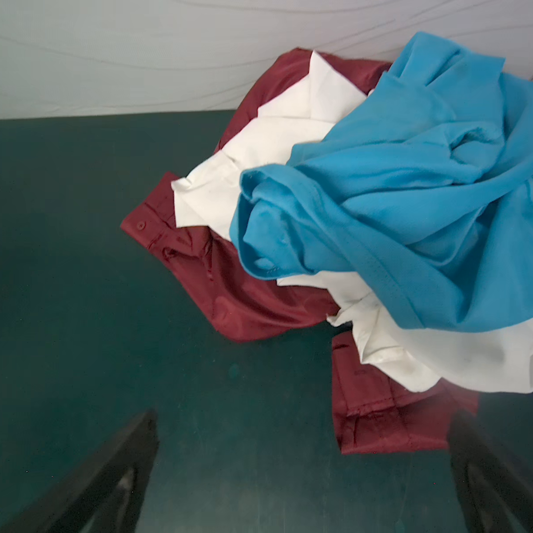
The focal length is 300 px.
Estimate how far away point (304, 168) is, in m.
0.221
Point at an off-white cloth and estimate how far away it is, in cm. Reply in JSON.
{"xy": [492, 361], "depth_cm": 18.3}
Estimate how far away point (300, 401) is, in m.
0.324
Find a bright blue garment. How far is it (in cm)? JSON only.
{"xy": [435, 196], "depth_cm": 18.6}
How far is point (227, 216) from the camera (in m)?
0.366
